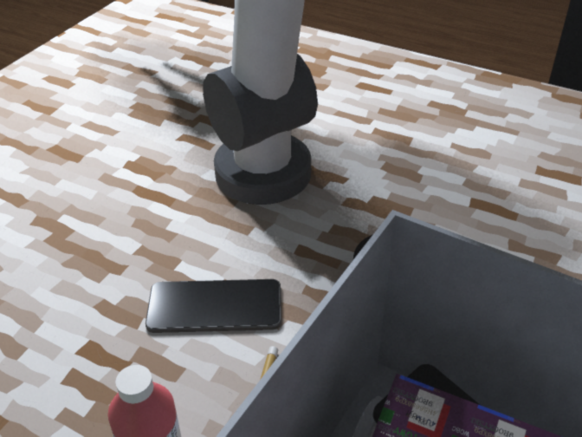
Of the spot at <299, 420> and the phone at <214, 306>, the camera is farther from the phone at <214, 306>.
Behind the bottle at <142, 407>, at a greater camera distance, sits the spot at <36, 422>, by 13.2 centimetres.
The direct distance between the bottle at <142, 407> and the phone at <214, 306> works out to 24.7 centimetres.
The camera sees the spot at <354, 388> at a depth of 73.2 centimetres.
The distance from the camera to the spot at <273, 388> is 51.9 centimetres.
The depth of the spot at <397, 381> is 60.1 centimetres.
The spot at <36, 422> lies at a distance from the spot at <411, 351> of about 39.7 centimetres.
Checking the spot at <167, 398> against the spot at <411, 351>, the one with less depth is the spot at <167, 398>.
